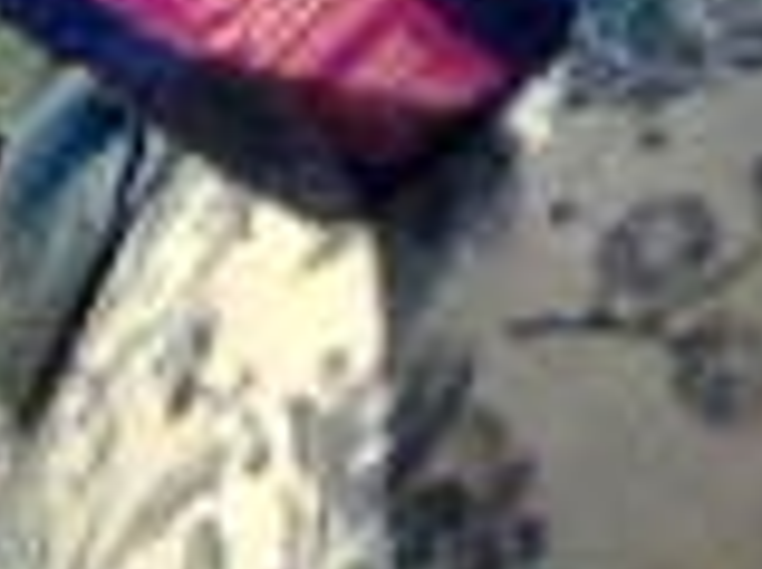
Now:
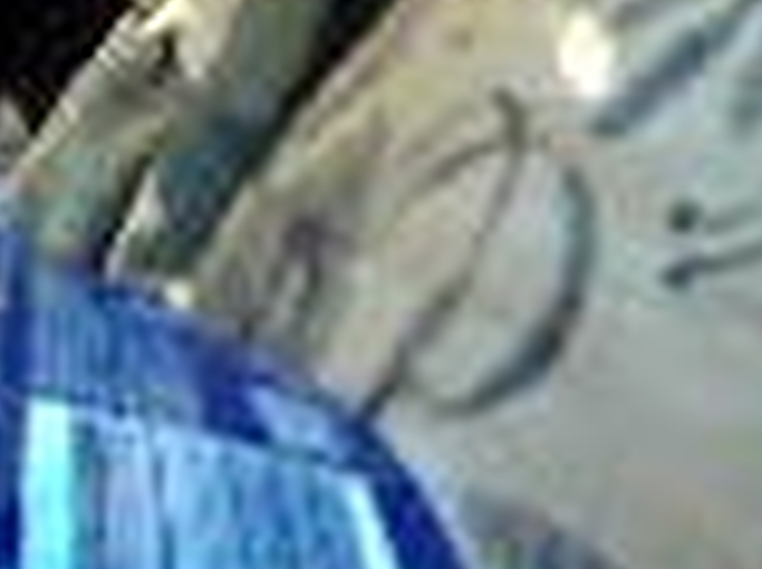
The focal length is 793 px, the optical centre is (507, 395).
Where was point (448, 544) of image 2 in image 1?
out of view
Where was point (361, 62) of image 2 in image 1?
out of view
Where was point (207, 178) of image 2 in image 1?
out of view
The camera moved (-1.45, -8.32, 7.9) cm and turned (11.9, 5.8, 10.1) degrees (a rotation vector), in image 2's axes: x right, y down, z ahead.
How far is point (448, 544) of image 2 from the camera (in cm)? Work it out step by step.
In image 1: out of view, so can't triangulate
Depth ≈ 9.9 cm
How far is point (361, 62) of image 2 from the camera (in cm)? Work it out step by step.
In image 1: out of view, so can't triangulate
Depth ≈ 18.9 cm
